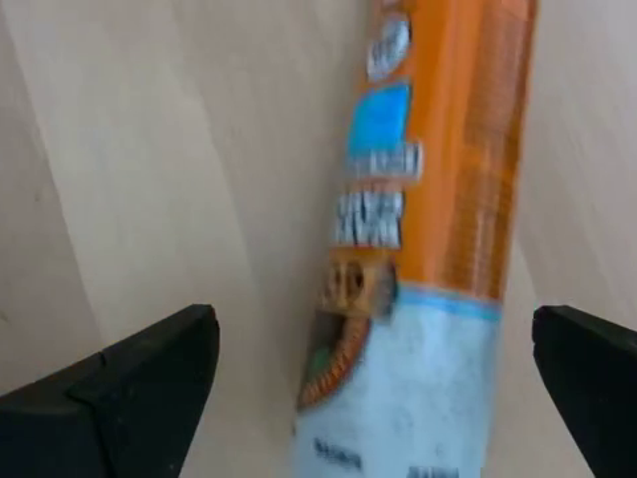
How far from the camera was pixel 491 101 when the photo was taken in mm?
104

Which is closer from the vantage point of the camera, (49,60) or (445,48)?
(445,48)

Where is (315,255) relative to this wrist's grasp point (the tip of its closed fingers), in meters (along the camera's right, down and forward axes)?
(-0.016, -0.014, 0.029)

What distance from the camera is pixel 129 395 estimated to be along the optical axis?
0.067 m

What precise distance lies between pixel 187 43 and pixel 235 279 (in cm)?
7.8

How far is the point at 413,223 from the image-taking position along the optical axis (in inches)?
3.87

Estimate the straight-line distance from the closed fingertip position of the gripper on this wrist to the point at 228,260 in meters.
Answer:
0.050

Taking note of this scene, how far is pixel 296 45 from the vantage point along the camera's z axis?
5.76 inches

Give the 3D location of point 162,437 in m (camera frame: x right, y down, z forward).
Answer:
(-0.028, 0.036, 0.077)

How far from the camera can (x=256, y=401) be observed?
129mm

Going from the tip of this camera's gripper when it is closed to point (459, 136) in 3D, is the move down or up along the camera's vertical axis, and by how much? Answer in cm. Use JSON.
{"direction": "up", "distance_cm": 4.4}

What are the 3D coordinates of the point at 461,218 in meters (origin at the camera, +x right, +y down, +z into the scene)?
(0.033, -0.005, 0.098)

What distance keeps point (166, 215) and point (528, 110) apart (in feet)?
0.450

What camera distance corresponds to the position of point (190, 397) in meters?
0.087

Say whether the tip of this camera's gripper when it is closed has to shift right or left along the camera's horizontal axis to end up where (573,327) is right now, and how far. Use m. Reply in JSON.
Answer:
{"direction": "right", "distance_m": 0.037}

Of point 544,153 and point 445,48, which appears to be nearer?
point 445,48

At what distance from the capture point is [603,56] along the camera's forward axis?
17.2 centimetres

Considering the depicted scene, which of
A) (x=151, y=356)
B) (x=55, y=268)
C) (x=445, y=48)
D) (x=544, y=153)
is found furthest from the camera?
(x=544, y=153)

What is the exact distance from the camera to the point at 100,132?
0.131 metres

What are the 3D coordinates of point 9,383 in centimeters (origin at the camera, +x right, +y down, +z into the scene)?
(-8.3, 3.9, 11.7)

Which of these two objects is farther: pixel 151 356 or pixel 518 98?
pixel 518 98

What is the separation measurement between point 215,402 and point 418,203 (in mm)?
83

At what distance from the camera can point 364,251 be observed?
0.103 metres

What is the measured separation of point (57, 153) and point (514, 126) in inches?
5.04

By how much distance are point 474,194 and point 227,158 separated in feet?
0.252

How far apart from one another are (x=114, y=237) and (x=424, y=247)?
0.089m

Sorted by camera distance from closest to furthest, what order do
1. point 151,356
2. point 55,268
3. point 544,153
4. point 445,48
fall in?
1. point 151,356
2. point 445,48
3. point 55,268
4. point 544,153
